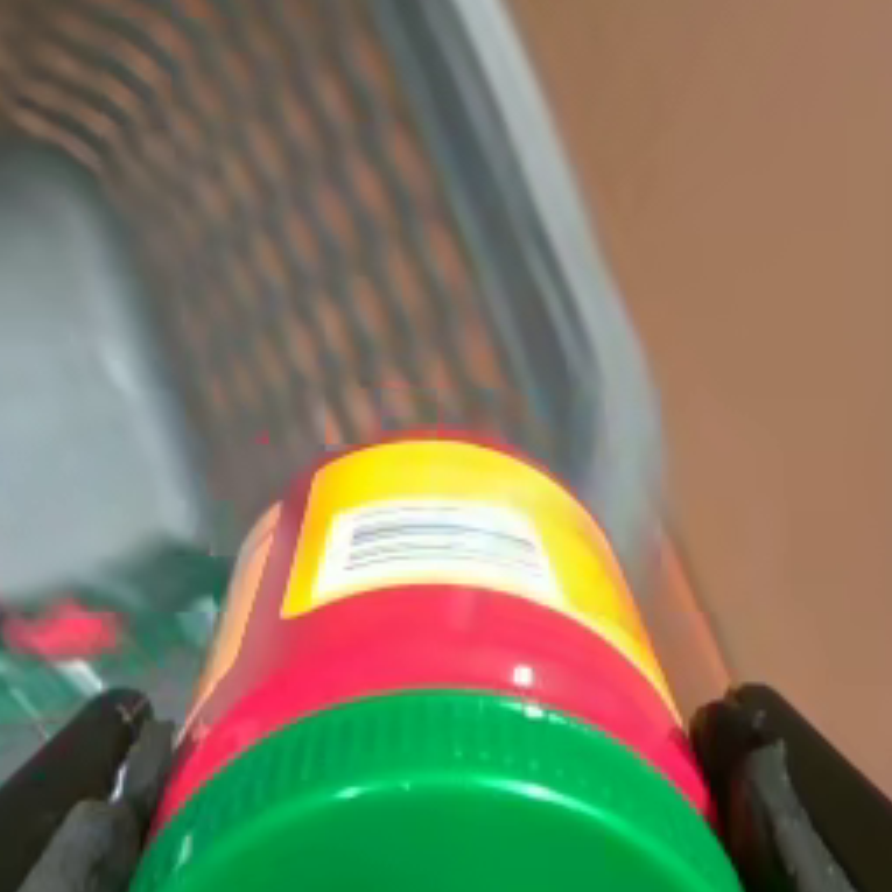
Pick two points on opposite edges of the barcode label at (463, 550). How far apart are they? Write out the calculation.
True size: about 1.8 cm
Endpoints: (327, 550), (543, 550)
Size in the image = 543 - 327 = 216 px
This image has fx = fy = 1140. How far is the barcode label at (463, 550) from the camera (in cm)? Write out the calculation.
Depth = focal length * true size / size in the image = 1140 * 1.8 / 216 = 9.5 cm
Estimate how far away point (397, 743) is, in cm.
6.4
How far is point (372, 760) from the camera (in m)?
0.062
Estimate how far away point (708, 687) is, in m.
0.678
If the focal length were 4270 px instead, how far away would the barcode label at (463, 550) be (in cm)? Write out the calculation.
Depth = focal length * true size / size in the image = 4270 * 1.8 / 216 = 35.6 cm
